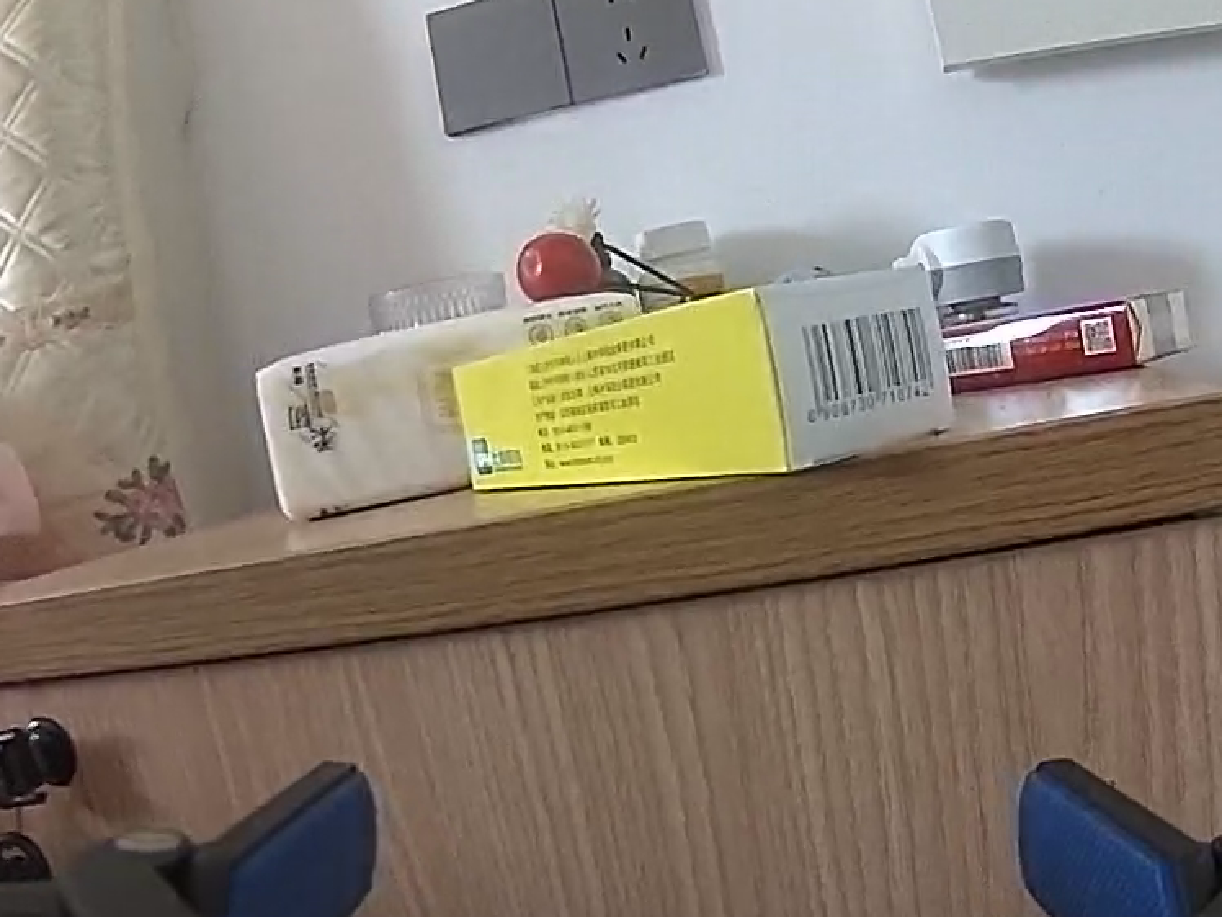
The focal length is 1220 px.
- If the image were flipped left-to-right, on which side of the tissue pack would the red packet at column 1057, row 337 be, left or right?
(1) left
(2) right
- (1) left
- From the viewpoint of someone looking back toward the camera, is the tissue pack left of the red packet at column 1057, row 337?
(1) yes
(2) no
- (2) no
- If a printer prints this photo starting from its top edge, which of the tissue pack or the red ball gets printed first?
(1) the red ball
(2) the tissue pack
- (1) the red ball
